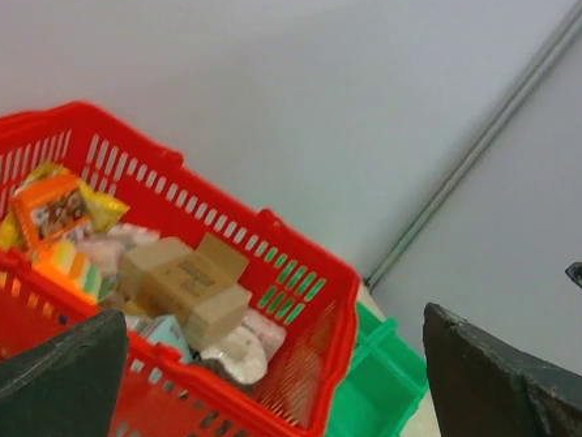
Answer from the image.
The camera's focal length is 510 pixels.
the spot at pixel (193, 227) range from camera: 70.1cm
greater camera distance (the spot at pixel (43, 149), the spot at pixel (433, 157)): The spot at pixel (433, 157)
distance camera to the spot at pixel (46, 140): 62.5cm
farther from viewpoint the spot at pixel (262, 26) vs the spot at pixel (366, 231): The spot at pixel (366, 231)
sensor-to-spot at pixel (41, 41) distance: 63.5cm
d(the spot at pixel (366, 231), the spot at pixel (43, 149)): 70.4cm
